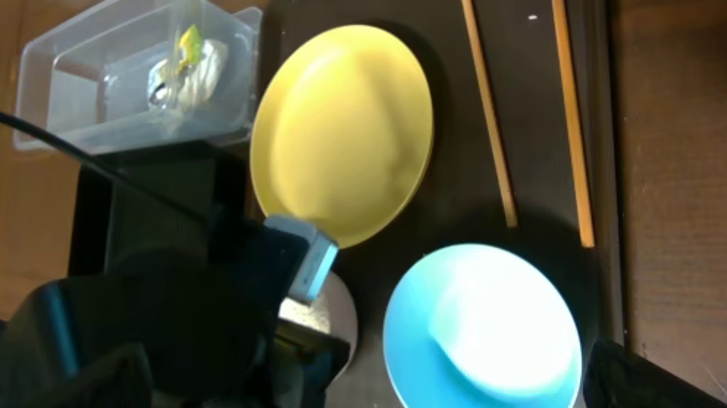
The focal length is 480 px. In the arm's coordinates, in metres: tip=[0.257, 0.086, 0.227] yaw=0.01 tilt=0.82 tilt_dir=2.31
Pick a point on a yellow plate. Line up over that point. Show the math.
Yellow plate: pixel (341, 135)
Going straight down, the gripper lands at: (570, 321)
Gap right in the image ≈ -0.181 m
Gap up in the image ≈ 0.142 m
Image right, in the arm's axes = (cos(yaw), sin(yaw)) = (cos(0.01), sin(0.01)) = (1.000, 0.010)
Image up, in the arm's axes = (-sin(yaw), cos(yaw)) = (-0.010, 1.000)
Move = gap right × image right + gap up × image up = -0.181 × (1.000, 0.010) + 0.142 × (-0.010, 1.000) = (-0.182, 0.140) m
New position = tip + move = (0.257, 0.086) + (-0.182, 0.140) = (0.075, 0.226) m
Length of the move = √((-0.182)² + 0.140²) = 0.230 m
Lined up already (within 0.02 m)? 0.230 ≥ 0.02, so no
